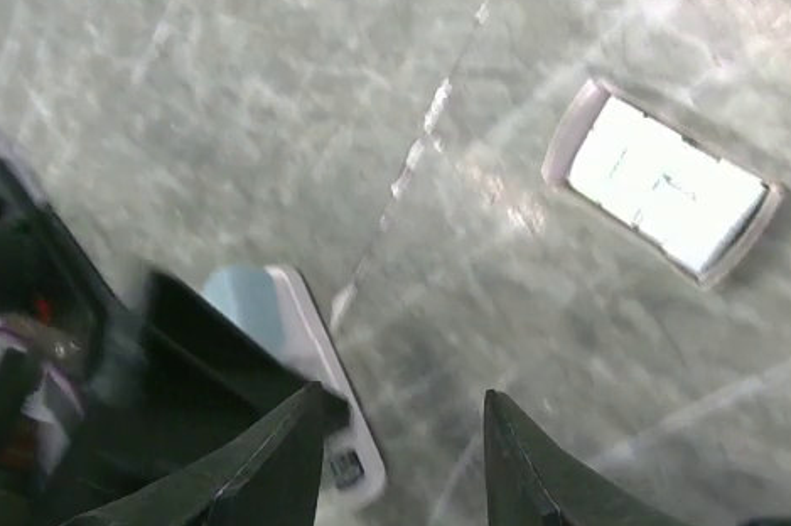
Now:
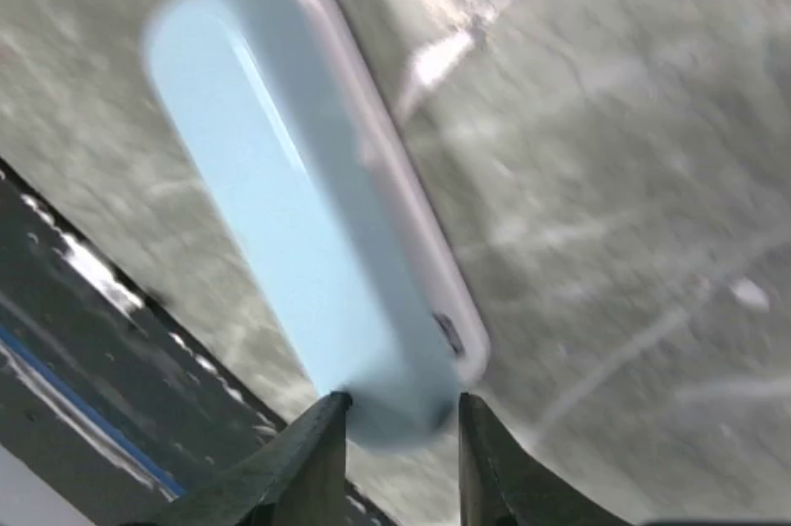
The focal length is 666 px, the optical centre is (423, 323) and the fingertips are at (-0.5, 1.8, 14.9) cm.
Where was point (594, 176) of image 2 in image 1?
[418, 351]
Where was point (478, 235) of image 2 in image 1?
[372, 396]
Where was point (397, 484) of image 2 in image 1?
out of view
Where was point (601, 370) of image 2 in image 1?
[448, 486]
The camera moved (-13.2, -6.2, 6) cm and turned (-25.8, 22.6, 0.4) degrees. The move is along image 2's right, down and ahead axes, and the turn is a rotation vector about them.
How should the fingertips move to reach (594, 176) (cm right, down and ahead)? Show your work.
Match in image 1: (418, 351)
Lens distortion: small
With the camera's turn undone = (418, 351) rotated by (25.8, -22.6, -0.4) degrees = (120, 19)
Shift in x = 120 - 594 = -474 px
Pixels from centre = 120 - 423 = -303 px
Depth = (focal length * move right - pixels from centre * move ahead) / shift = (666 * (-13.2) - (-303) * 6) / (-474) = (-8791.2 - (-1818)) / (-474) = -6973.2 / (-474) = 14.7 cm
Right of the camera = (x - centre x) * depth / focal length = (594 - 423) * 14.7 / 666 = 3.8 cm
Down from the camera = (y - centre y) * depth / focal length = (176 - 323) * 14.7 / 666 = -3.2 cm
From the fingertips = (right, down, depth) - fingertips = (3.8, -3.2, 14.7) - (-0.5, 1.8, 14.9) = (4.3, -5.0, -0.2) cm
Would closing now pinch that exact spot? no
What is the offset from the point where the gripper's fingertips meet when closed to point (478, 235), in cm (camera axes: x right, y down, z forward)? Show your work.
Match in image 1: (372, 396)
Lens distortion: small
With the camera's turn undone = (372, 396) rotated by (25.8, -22.6, -0.4) degrees = (66, 73)
Shift in x = 66 - 478 = -412 px
Pixels from centre = 66 - 423 = -357 px
Depth = (focal length * move right - pixels from centre * move ahead) / shift = (666 * (-13.2) - (-357) * 6) / (-412) = (-8791.2 - (-2142)) / (-412) = -6649.2 / (-412) = 16.1 cm
Right of the camera = (x - centre x) * depth / focal length = (478 - 423) * 16.1 / 666 = 1.3 cm
Down from the camera = (y - centre y) * depth / focal length = (235 - 323) * 16.1 / 666 = -2.1 cm
From the fingertips = (right, down, depth) - fingertips = (1.3, -2.1, 16.1) - (-0.5, 1.8, 14.9) = (1.8, -3.9, 1.2) cm
Would closing now pinch that exact spot? no
